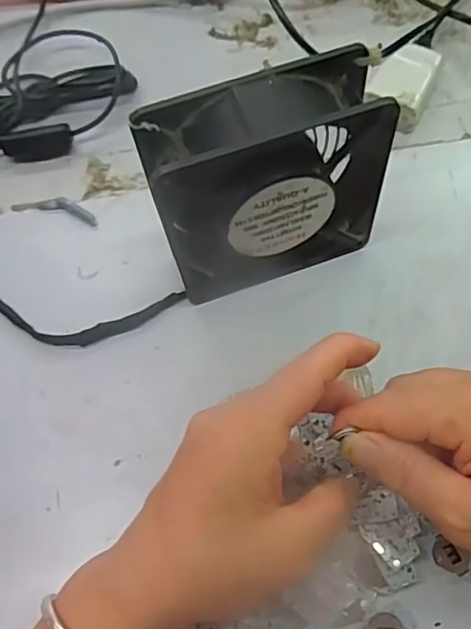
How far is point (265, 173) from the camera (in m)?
0.288
